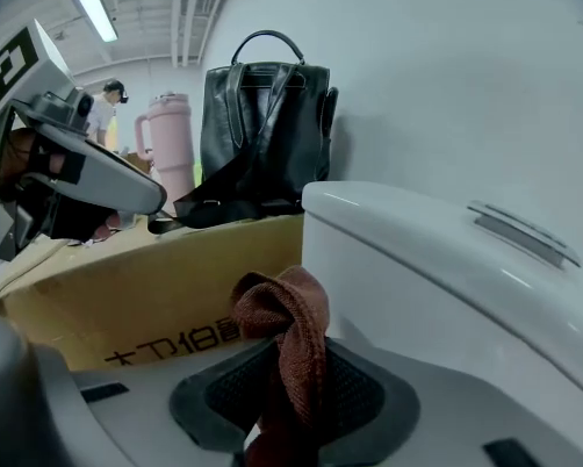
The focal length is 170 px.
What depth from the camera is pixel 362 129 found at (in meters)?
0.324

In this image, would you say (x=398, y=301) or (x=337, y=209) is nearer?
(x=398, y=301)

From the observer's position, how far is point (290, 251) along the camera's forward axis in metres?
0.342

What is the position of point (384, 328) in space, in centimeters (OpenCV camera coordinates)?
(7.1, 7.1, 11.2)

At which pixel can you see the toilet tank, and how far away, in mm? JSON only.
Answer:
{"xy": [450, 285], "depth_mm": 68}

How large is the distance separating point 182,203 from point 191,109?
0.224m

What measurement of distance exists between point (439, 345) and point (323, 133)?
35.5 centimetres

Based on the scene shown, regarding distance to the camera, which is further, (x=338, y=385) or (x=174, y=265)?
(x=174, y=265)

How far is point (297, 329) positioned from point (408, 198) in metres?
0.149

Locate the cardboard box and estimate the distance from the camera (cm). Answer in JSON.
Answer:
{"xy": [146, 285], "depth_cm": 21.8}

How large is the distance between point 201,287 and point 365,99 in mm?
478

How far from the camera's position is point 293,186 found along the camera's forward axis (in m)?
0.313

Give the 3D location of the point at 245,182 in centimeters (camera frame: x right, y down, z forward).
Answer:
(-7.7, -8.6, 28.8)

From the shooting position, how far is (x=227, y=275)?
290 mm

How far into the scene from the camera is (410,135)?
24.3 cm

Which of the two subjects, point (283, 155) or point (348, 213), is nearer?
point (348, 213)

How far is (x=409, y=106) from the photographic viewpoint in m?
0.230

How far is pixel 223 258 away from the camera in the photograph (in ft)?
0.901

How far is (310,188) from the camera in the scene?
6.69 inches

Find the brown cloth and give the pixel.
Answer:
(288, 331)
